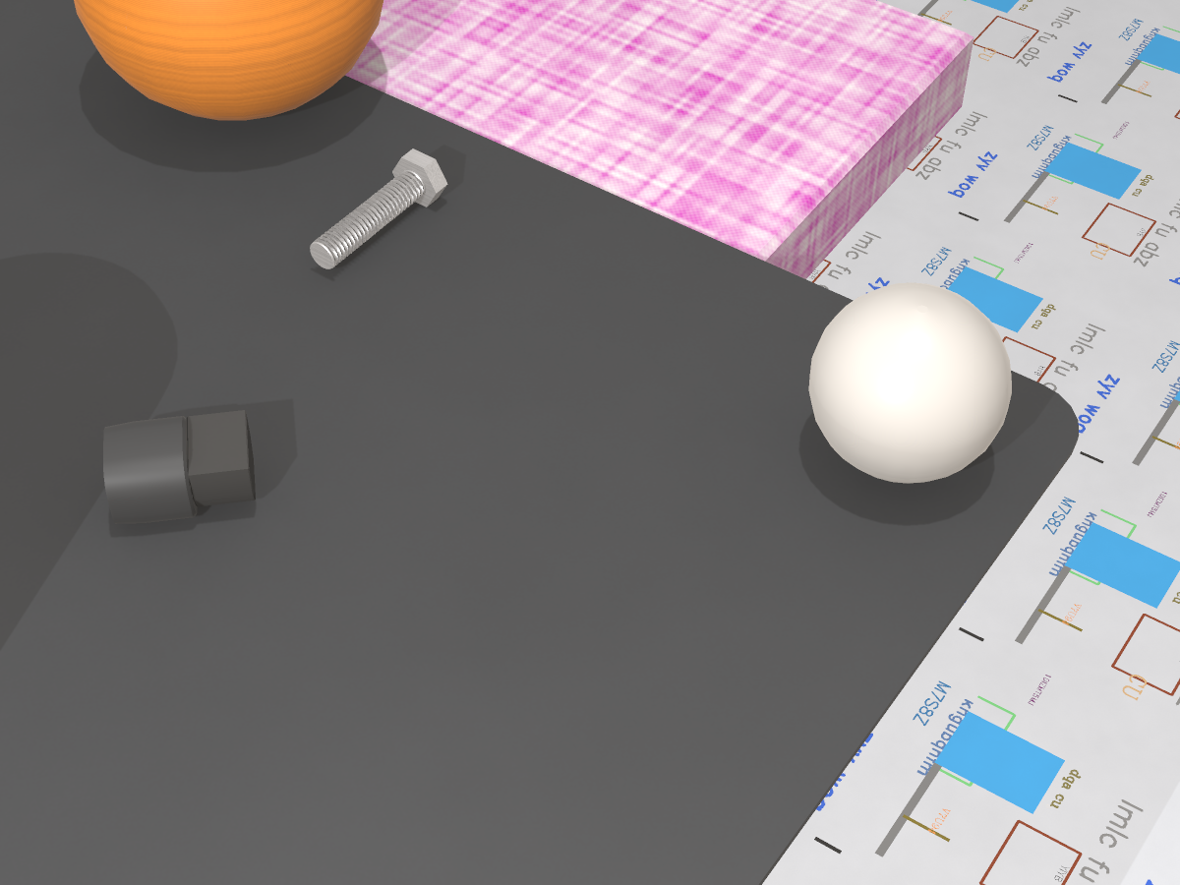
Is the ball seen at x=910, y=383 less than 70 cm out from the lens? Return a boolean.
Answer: True
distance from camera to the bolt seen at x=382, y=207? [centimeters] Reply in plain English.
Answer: The bolt seen at x=382, y=207 sits about 47.0 cm away.
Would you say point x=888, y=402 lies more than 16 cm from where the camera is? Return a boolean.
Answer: True
